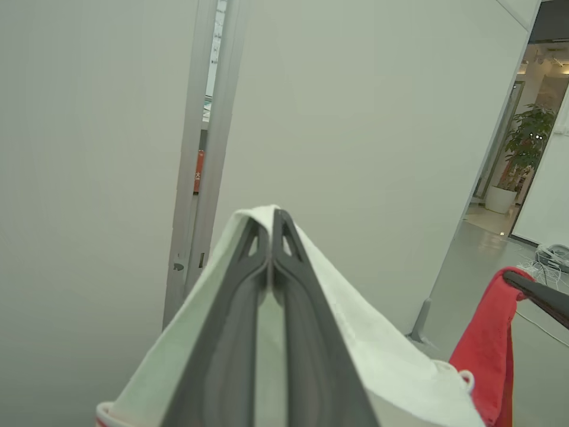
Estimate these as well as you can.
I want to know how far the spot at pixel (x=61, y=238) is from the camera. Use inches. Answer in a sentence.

In this image, the depth of the spot at pixel (x=61, y=238) is roughly 17.2 inches.

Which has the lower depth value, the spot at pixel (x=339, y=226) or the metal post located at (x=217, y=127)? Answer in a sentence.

Between the spot at pixel (x=339, y=226) and the metal post located at (x=217, y=127), the one closer to the camera is the metal post located at (x=217, y=127).

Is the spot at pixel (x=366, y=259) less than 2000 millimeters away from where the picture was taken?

yes

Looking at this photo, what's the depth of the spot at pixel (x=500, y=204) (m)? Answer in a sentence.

The distance between the lens and the spot at pixel (x=500, y=204) is 4.019 meters.

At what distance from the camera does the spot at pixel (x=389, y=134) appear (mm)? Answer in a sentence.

In this image, the depth of the spot at pixel (x=389, y=134) is roughly 752 millimeters.

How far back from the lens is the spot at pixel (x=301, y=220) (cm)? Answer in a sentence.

The camera sees the spot at pixel (x=301, y=220) at a depth of 70.7 centimeters.

